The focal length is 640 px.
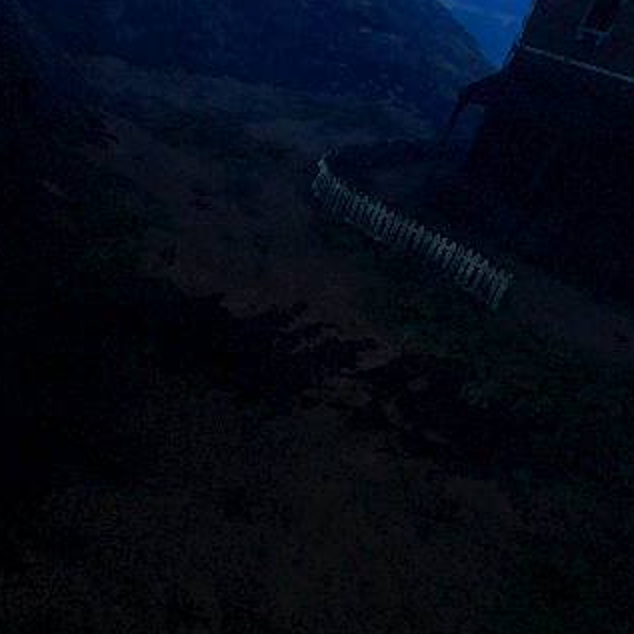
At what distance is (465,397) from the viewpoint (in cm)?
1459

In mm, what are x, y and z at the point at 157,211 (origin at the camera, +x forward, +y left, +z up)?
(16329, 4209, 2738)

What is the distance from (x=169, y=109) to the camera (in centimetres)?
2493

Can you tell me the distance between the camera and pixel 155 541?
10110mm

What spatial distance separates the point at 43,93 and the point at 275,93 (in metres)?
17.7

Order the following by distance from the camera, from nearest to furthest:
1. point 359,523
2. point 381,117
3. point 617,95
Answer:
point 359,523
point 617,95
point 381,117

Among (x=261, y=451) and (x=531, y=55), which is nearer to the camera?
(x=261, y=451)

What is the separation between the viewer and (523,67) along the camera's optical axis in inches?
845

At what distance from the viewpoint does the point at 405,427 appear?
1397 cm

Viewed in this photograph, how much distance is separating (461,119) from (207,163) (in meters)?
21.2

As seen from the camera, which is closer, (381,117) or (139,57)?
(139,57)

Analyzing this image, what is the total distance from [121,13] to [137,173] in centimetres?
1561

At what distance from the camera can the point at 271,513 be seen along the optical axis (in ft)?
37.6

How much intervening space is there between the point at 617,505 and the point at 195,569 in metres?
9.10

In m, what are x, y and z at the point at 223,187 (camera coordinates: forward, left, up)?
(19.30, 2.92, 3.89)

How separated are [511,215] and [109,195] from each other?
471 inches

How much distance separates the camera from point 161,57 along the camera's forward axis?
97.4 ft

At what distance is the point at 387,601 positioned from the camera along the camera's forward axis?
1069cm

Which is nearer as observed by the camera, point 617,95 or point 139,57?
point 617,95

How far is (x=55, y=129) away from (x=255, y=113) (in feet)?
43.8

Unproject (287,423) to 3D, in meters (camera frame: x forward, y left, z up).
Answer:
(13.21, 0.68, -2.21)

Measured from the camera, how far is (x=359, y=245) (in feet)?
60.5

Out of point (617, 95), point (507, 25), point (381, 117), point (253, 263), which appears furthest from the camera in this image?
point (507, 25)
